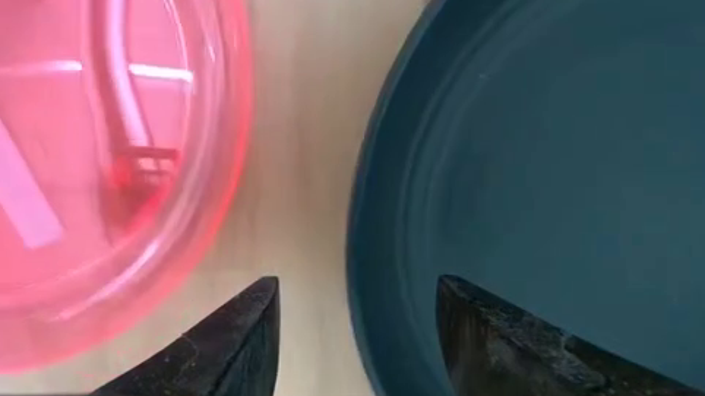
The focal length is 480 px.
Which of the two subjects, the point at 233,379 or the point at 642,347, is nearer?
the point at 233,379

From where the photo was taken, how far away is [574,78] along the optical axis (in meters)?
0.133

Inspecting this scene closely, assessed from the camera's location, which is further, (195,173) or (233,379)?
(195,173)

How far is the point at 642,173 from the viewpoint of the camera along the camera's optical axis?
0.462 ft

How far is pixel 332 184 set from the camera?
13.1 cm

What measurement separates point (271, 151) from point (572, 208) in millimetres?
87

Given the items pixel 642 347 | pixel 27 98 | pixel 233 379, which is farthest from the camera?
pixel 642 347

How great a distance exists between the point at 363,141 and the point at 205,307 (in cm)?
6.5

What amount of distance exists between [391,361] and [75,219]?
9.7 centimetres

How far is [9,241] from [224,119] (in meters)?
0.070

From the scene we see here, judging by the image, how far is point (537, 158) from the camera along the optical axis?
136mm

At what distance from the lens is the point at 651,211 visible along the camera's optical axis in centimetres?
14.3

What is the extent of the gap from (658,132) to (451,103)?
61 millimetres

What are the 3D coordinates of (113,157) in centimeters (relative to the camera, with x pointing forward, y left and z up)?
(12.4, 6.5, 1.1)

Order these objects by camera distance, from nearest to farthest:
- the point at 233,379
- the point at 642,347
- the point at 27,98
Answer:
the point at 233,379 → the point at 27,98 → the point at 642,347

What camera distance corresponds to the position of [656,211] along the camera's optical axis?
143mm

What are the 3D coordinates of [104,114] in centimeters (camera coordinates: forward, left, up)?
(12.2, 6.6, 2.2)

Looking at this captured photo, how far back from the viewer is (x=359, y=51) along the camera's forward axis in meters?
0.126

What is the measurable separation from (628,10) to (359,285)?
0.335 feet

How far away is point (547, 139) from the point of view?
0.136 m

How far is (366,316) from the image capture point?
13.1cm

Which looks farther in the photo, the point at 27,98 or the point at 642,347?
the point at 642,347

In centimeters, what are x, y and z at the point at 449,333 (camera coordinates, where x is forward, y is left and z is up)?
(9.7, -2.0, -2.8)
